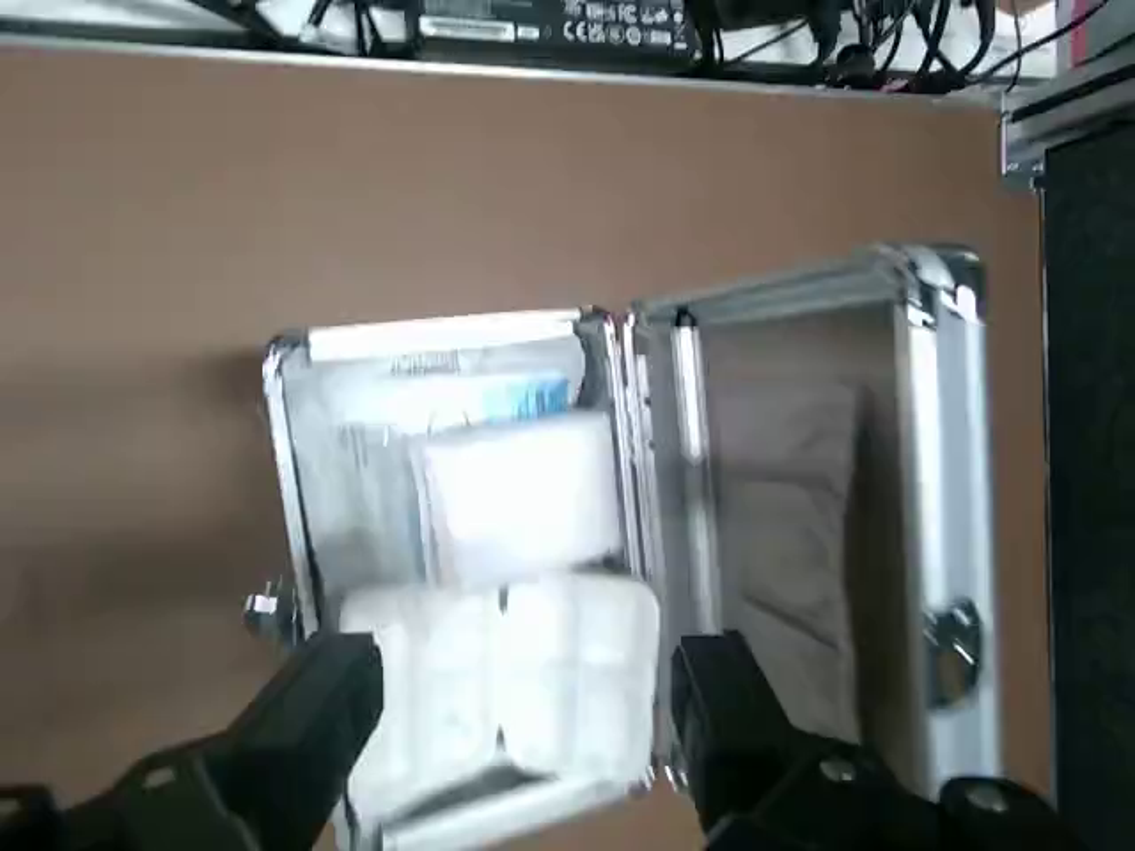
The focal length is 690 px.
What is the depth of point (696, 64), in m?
0.48
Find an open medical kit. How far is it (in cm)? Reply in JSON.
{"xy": [293, 477], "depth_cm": 29.2}
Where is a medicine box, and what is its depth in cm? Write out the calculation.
Location: (820, 532)
Edge pixels: (291, 590), (991, 510)
Size in the image = sqrt((991 - 291)**2 + (590 - 510)**2) = 705 px
Physical size ~ 26.5 cm
Depth = focal length * physical size / size in the image = 690 * 26.5 / 705 = 25.9 cm
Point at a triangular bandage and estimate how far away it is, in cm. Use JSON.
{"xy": [577, 683], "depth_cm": 34.2}
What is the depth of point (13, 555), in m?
0.35
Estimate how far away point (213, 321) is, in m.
0.38
